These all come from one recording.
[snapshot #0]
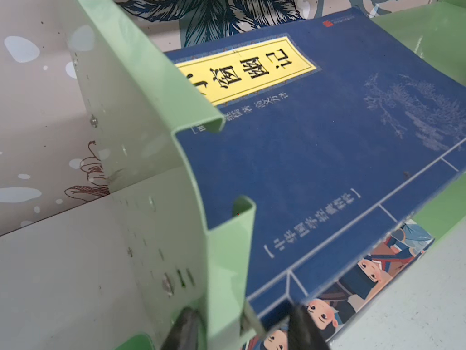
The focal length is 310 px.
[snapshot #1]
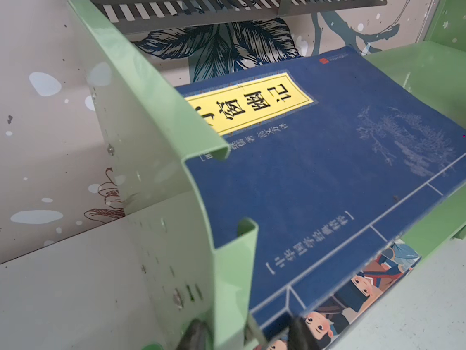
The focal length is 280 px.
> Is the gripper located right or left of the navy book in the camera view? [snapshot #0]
left
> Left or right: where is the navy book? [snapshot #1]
right
